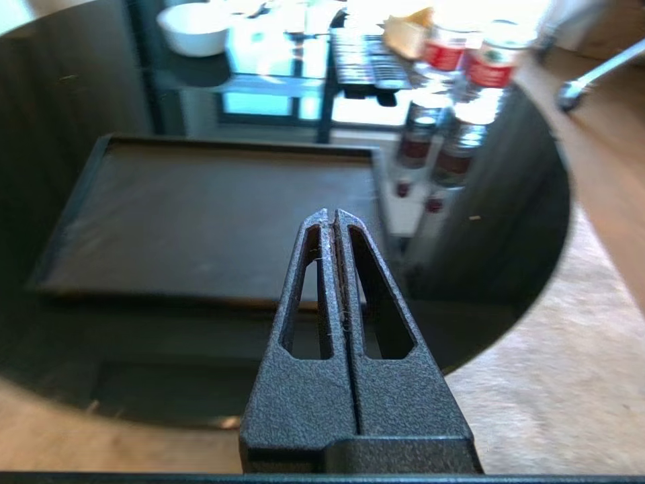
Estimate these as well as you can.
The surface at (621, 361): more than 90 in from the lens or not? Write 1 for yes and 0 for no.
0

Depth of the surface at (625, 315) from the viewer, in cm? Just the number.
107.7

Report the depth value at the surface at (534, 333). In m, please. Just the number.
1.024

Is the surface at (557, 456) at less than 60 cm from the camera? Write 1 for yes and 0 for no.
0

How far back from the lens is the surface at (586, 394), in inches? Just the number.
35.9

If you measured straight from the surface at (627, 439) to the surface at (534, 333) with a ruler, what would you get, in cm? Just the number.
25.8

